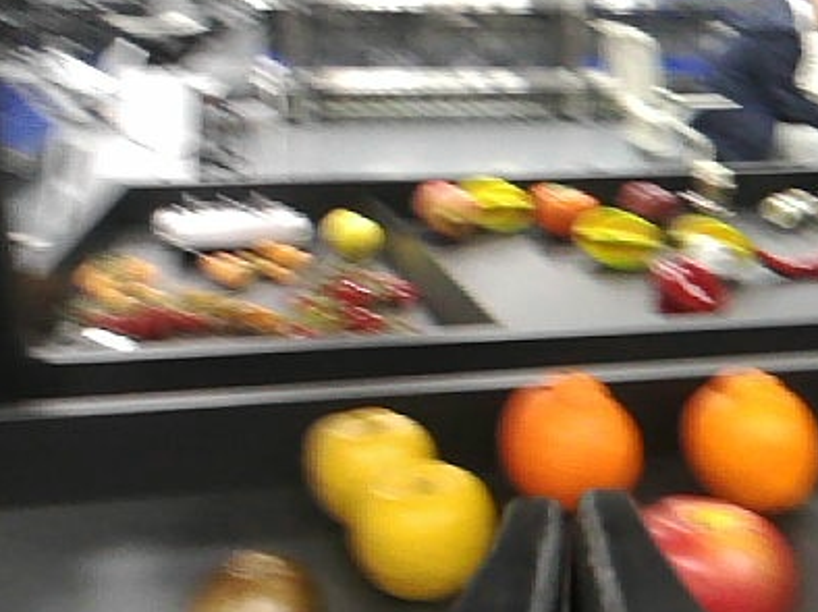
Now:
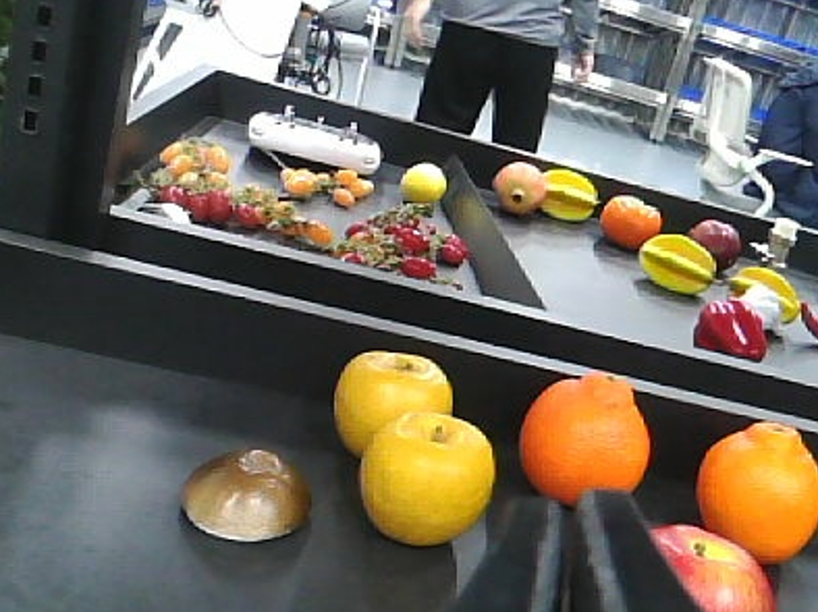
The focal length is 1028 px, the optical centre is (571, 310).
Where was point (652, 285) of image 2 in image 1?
[604, 269]
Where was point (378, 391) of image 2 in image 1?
[350, 458]
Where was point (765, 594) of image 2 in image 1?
[778, 546]
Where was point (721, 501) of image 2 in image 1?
[713, 465]
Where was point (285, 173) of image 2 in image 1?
[215, 267]
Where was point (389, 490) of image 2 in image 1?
[391, 556]
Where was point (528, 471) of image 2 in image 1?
[523, 494]
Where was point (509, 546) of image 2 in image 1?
on the gripper
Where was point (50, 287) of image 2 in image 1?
[5, 454]
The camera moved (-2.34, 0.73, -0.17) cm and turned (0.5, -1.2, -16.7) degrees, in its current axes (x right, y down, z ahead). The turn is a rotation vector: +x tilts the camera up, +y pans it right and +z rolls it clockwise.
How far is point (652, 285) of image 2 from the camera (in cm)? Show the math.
In image 1: (604, 269)
Lens distortion: small
Corrected for the turn = (604, 269) rotated by (-0.5, 1.2, 16.7) degrees = (634, 292)
Shift in x = 634 - 652 = -18 px
Pixels from centre = 634 - 571 = 63 px
Depth = (focal length * move right - pixels from centre * move ahead) / shift = (1028 * (-2.34) - 63 * (-0.17)) / (-18) = (-2405.52 - (-10.71)) / (-18) = -2394.81 / (-18) = 133.0 cm
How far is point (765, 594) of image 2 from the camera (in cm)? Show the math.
In image 1: (778, 546)
Lens distortion: small
Corrected for the turn = (778, 546) rotated by (-0.5, 1.2, 16.7) degrees = (722, 609)
Shift in x = 722 - 765 = -43 px
Pixels from centre = 722 - 571 = 151 px
Depth = (focal length * move right - pixels from centre * move ahead) / shift = (1028 * (-2.34) - 151 * (-0.17)) / (-43) = (-2405.52 - (-25.67)) / (-43) = -2379.85 / (-43) = 55.3 cm
